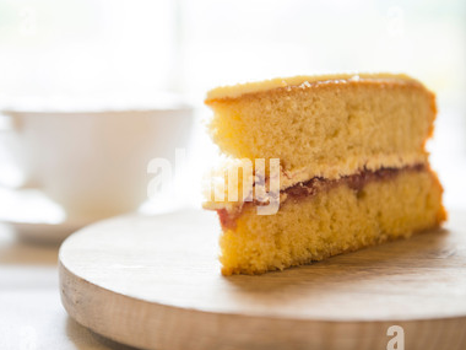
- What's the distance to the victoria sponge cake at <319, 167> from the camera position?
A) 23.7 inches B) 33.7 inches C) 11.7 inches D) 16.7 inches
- D)
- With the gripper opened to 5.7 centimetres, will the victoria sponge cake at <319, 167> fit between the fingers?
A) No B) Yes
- A)
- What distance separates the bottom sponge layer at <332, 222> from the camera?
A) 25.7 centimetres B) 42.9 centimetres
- B)
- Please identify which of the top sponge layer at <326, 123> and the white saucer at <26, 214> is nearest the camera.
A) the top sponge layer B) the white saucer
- A)
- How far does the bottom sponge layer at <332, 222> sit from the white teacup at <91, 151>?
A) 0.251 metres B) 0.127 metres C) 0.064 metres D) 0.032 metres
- B)
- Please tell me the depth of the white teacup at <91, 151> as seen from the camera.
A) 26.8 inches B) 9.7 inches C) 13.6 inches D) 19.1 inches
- D)
